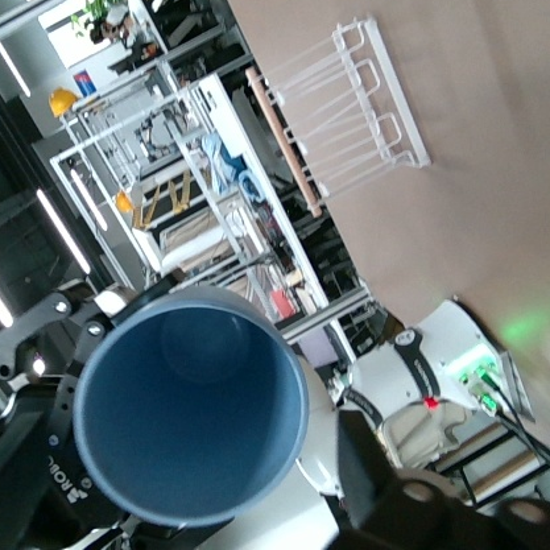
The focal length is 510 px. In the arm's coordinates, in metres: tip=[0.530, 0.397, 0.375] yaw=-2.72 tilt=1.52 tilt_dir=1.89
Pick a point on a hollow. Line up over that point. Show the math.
Hollow: pixel (191, 426)
Where the gripper would land: (192, 421)
Error right in the image ≈ 0.015 m
Error up in the image ≈ -0.043 m
Image right, in the arm's axes = (cos(yaw), sin(yaw)) = (cos(-2.72), sin(-2.72)) = (-0.912, -0.409)
Image up, in the arm's axes = (-sin(yaw), cos(yaw)) = (0.409, -0.912)
Move = error right × image right + error up × image up = 0.015 × (-0.912, -0.409) + (-0.043) × (0.409, -0.912) = (-0.031, 0.033) m
Goal = tip + move = (0.530, 0.397) + (-0.031, 0.033) = (0.499, 0.430) m
Distance to move = √((-0.031)² + 0.033²) = 0.045 m
Lined up to begin with (within 0.02 m)? 0.045 ≥ 0.02, so no
